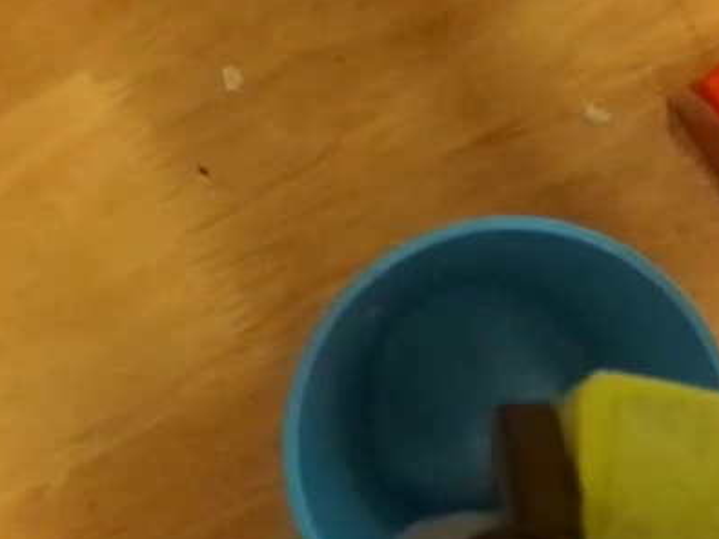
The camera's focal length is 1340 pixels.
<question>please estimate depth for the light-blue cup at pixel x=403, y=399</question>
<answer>12.1 inches</answer>
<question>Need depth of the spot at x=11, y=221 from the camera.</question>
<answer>13.2 inches</answer>
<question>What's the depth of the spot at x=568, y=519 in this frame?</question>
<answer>5.3 inches</answer>
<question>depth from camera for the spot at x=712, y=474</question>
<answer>5.8 inches</answer>
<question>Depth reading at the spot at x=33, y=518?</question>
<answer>13.0 inches</answer>
